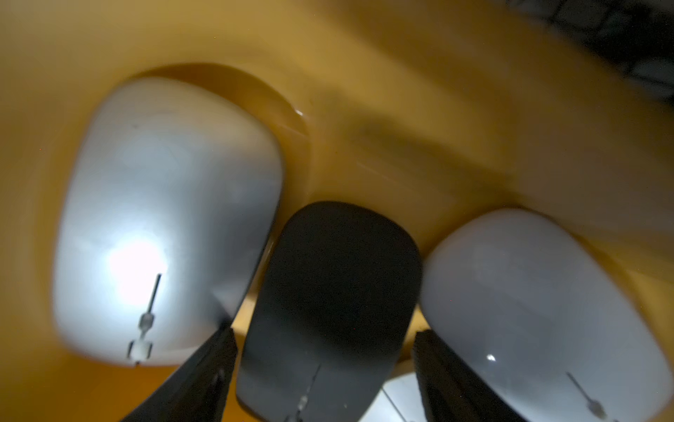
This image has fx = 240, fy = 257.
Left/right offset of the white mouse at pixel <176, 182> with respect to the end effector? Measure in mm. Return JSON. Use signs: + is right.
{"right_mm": -45}
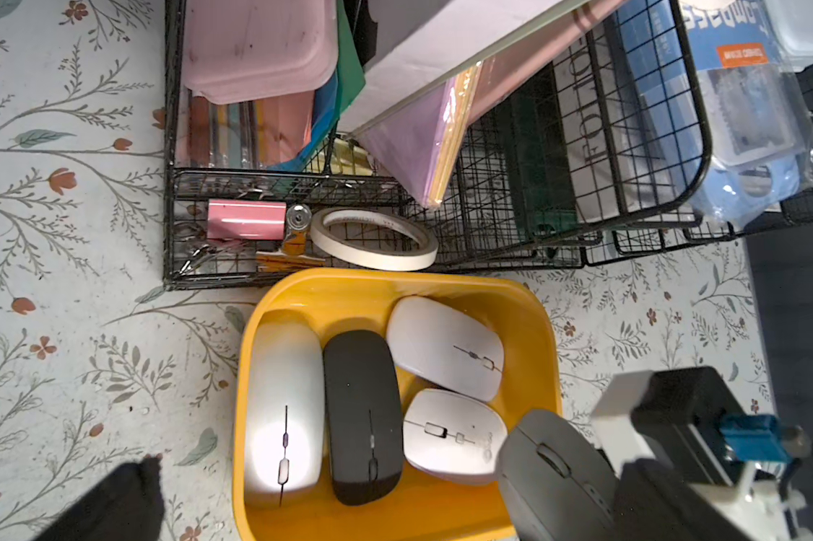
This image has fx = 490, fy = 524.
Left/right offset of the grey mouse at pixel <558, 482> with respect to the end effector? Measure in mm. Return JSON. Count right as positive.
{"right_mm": 92}
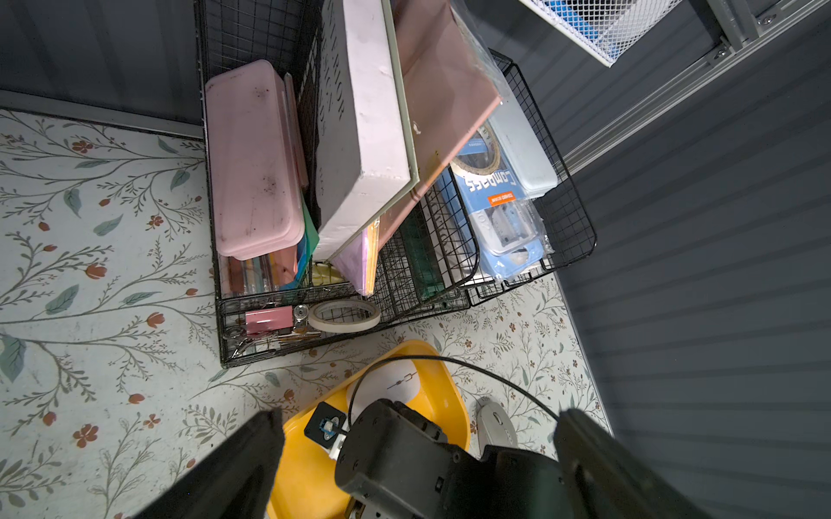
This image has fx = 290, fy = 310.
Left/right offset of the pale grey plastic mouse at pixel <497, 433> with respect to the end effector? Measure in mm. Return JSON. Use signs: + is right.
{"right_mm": 131}
